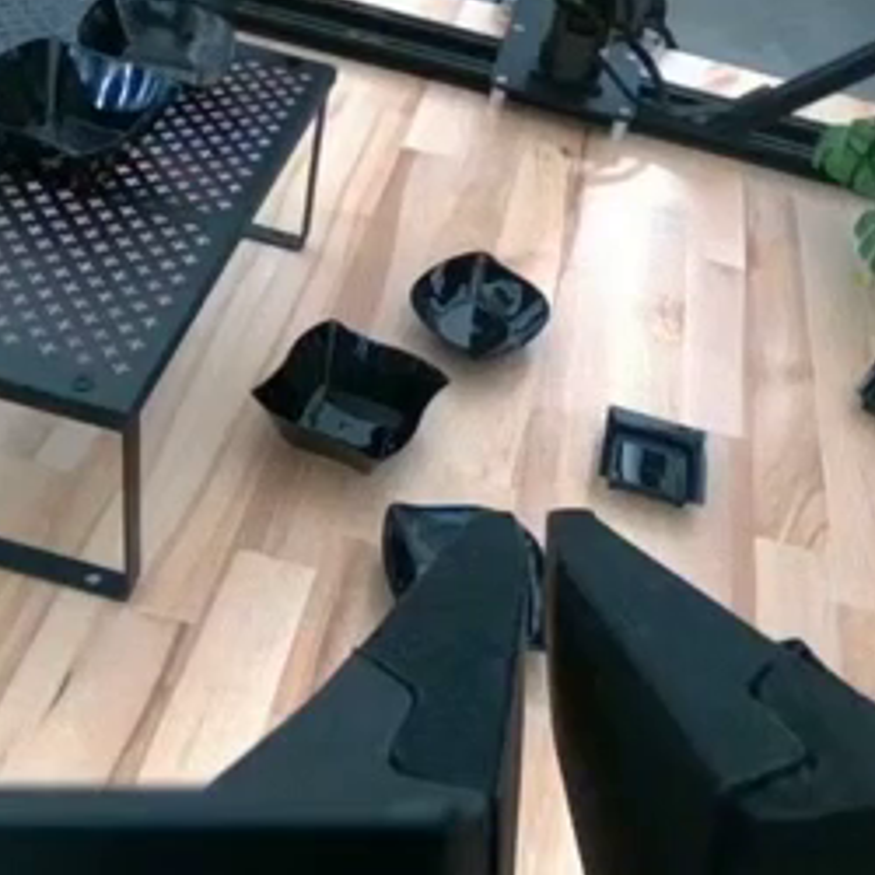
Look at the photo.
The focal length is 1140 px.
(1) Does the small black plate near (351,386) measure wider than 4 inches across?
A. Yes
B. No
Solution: B.
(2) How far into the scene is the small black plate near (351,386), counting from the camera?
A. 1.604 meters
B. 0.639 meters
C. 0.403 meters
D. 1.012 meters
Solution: B.
